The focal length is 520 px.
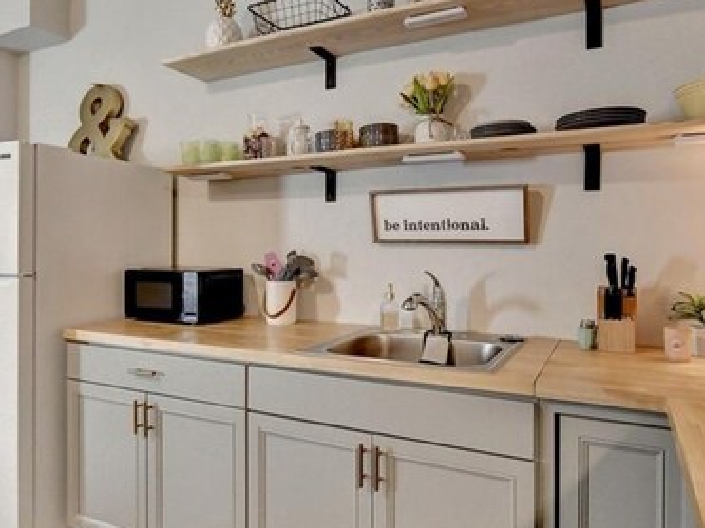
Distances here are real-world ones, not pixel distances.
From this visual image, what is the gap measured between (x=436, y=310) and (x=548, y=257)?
1.50 feet

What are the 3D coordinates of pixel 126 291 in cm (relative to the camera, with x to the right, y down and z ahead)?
(-104, 12, 239)

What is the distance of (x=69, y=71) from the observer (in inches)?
117

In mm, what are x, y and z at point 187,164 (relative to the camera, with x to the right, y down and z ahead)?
(-768, -465, 2382)

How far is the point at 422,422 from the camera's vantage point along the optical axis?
146cm

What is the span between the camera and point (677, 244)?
1.73 metres

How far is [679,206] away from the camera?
5.64 ft

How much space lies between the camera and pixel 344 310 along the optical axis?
7.45 feet

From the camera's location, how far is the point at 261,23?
91.5 inches

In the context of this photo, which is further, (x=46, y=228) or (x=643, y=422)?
(x=46, y=228)

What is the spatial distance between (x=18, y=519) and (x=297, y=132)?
6.10 feet

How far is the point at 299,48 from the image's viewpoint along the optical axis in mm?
2168

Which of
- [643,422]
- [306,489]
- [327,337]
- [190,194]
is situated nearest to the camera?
[643,422]

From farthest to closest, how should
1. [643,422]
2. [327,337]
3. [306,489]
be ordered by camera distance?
[327,337] → [306,489] → [643,422]

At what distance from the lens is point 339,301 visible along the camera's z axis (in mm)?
2281

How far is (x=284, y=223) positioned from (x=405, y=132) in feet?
2.29

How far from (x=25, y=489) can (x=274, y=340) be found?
115 centimetres

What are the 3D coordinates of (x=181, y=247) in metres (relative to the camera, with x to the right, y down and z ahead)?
(-0.88, -0.09, 2.64)

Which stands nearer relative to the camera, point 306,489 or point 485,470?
point 485,470

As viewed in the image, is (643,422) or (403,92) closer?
(643,422)

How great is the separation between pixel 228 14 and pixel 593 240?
5.99ft

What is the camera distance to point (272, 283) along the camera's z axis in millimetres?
2229

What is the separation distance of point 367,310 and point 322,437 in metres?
0.73
